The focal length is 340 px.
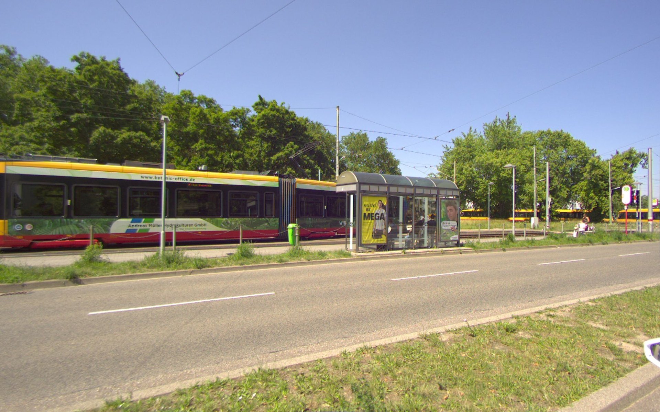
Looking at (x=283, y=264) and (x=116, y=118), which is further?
(x=116, y=118)

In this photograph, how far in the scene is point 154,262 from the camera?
29.8ft

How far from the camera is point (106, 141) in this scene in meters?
29.7

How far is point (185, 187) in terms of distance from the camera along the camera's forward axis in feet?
49.6

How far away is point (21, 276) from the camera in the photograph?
747 cm

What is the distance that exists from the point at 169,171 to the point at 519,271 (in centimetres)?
1383

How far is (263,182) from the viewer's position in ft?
56.3

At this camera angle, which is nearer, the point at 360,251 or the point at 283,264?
the point at 283,264

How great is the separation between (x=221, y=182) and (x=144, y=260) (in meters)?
7.25

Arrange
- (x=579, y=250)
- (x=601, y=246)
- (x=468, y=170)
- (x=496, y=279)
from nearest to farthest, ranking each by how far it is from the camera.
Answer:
(x=496, y=279) < (x=579, y=250) < (x=601, y=246) < (x=468, y=170)

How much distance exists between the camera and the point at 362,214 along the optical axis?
41.5 feet

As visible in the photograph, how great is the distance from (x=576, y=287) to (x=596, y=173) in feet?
226

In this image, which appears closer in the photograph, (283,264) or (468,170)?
(283,264)

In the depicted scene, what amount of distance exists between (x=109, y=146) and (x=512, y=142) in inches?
2605

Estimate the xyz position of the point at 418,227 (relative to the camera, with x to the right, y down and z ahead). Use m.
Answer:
(3.67, 0.79, 14.49)

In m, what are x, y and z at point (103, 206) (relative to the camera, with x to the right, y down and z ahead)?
(-9.10, -0.08, 13.43)

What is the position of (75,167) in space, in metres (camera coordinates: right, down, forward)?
(-9.90, -1.51, 13.04)

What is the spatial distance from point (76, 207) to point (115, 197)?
9.77 feet

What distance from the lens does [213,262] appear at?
969 centimetres

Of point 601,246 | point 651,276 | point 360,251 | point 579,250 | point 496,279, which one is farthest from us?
point 601,246

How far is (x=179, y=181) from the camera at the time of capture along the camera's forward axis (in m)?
15.0

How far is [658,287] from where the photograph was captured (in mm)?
6466

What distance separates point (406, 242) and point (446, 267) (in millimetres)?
4659
